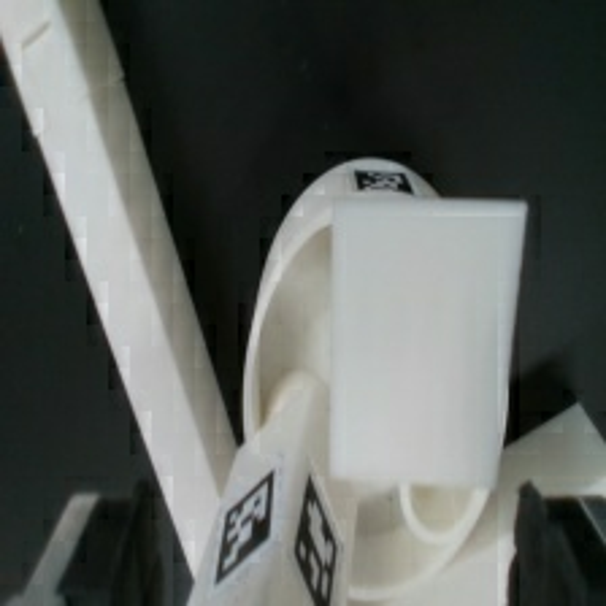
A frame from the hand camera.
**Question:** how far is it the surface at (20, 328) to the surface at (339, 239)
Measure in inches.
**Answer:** Approximately 6.8in.

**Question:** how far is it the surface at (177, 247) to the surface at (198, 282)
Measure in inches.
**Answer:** Approximately 0.5in.

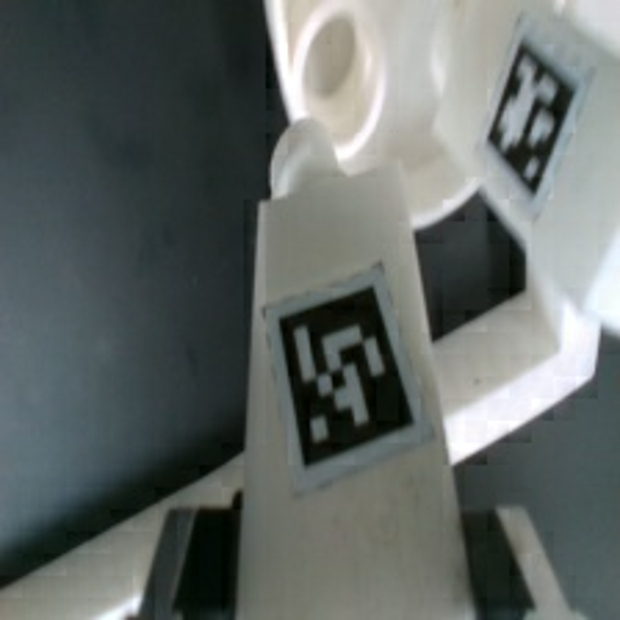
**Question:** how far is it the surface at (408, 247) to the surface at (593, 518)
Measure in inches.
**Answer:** Approximately 11.9in.

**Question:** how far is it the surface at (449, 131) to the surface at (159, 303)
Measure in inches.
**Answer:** Approximately 5.1in.

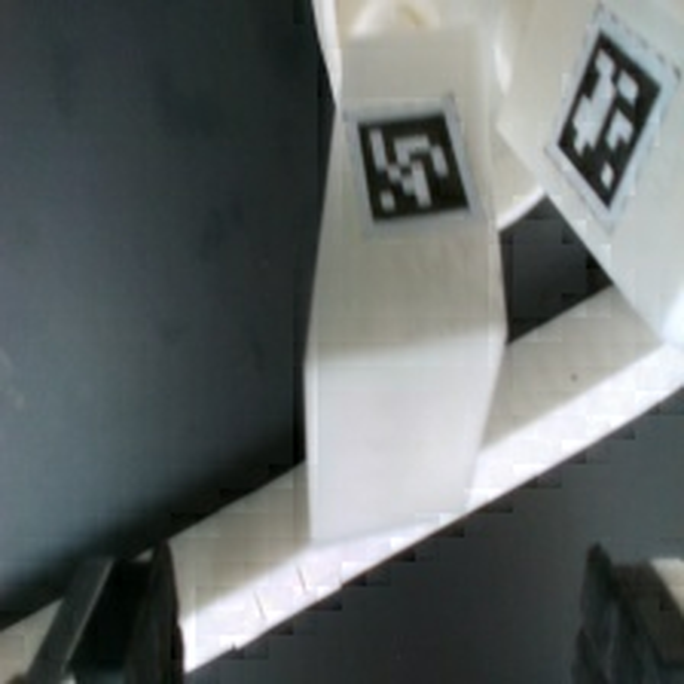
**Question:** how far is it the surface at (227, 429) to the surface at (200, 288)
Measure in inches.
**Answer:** Approximately 1.7in.

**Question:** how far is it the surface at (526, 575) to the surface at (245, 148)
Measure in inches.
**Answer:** Approximately 8.9in.

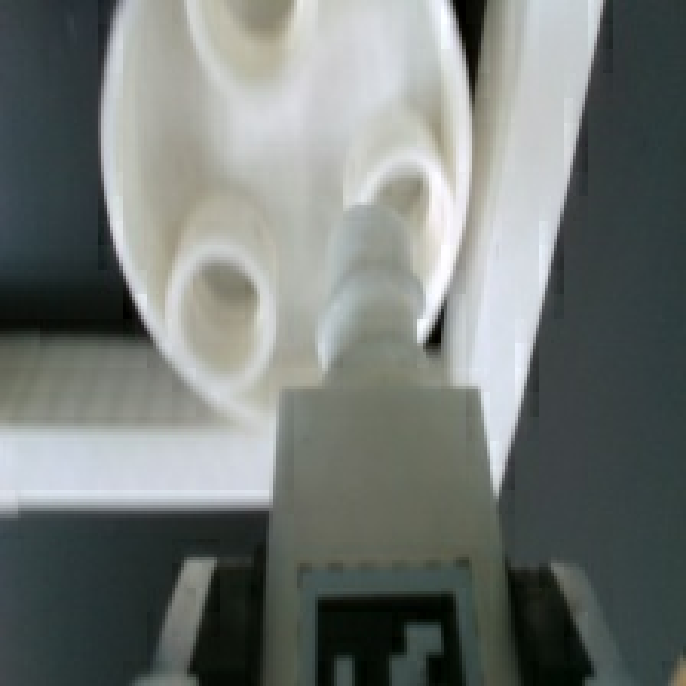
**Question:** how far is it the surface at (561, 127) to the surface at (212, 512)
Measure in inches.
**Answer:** Approximately 6.2in.

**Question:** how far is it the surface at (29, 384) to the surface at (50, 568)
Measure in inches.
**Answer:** Approximately 2.6in.

